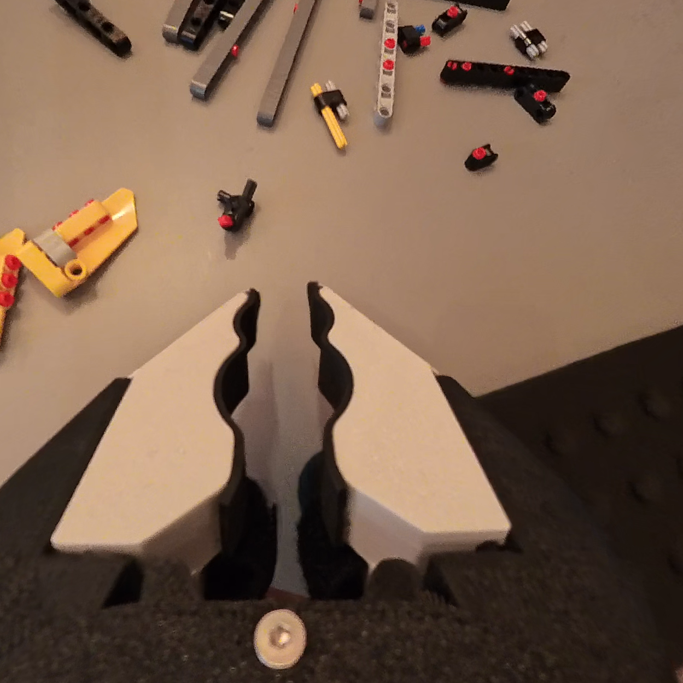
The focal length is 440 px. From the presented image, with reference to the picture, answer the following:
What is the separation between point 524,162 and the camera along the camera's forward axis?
9.45 inches

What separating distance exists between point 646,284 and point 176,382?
22.8cm

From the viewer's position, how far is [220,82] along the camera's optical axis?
218 mm

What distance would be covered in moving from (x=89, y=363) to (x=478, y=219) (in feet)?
0.612

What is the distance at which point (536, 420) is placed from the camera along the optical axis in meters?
0.172

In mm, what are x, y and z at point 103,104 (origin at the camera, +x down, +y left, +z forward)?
(-115, 116, 199)

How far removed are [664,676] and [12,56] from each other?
0.303 metres

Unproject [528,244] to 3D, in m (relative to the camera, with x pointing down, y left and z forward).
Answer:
(-0.047, -0.087, 0.223)

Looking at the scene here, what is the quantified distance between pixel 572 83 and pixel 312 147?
16.3 centimetres

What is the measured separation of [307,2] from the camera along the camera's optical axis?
238 millimetres

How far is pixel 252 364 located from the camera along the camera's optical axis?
174 millimetres

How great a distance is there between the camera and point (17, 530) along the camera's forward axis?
0.060 m

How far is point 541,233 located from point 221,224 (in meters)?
0.154

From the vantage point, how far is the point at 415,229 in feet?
0.696

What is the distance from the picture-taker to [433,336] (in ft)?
0.642

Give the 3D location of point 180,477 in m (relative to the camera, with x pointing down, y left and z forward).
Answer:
(0.022, 0.027, 0.070)

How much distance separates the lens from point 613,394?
0.182 metres
